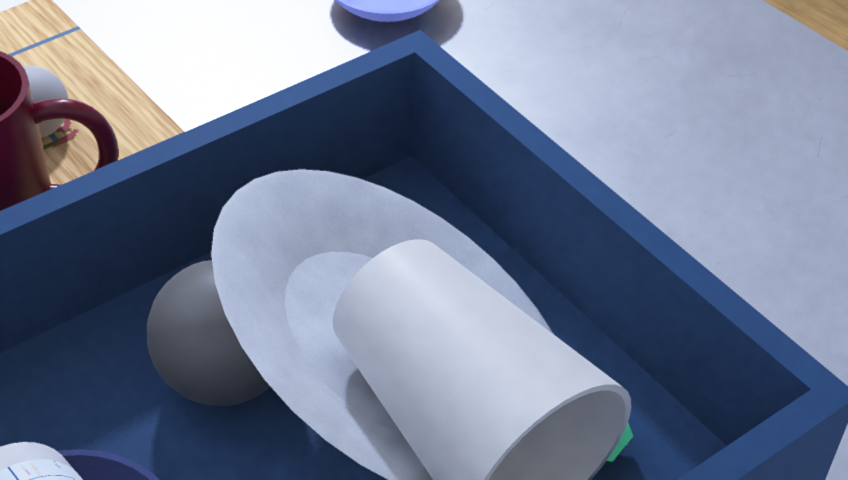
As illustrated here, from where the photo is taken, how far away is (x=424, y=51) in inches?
28.76

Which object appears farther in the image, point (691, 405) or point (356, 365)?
point (691, 405)

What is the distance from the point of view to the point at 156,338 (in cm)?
62.2

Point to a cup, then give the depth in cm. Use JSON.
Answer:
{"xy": [475, 373], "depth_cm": 52.9}

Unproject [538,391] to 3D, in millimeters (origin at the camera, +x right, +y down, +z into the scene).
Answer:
(42, 56, 517)

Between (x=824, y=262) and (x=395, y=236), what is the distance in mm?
229

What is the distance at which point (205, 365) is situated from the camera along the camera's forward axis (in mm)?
613

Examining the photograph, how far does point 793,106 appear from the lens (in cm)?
82.6

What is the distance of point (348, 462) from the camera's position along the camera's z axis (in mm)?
635

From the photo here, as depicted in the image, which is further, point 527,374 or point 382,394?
point 382,394

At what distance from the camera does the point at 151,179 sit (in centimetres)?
66.7

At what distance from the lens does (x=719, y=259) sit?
2.415 feet

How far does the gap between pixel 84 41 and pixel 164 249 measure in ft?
0.68

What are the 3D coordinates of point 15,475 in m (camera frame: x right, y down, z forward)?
(-0.159, 0.092, 0.549)

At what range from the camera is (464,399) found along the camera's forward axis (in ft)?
1.73

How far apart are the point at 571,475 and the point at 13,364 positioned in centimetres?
27.3

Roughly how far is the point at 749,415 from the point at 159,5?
0.46m

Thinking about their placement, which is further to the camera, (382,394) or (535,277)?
(535,277)
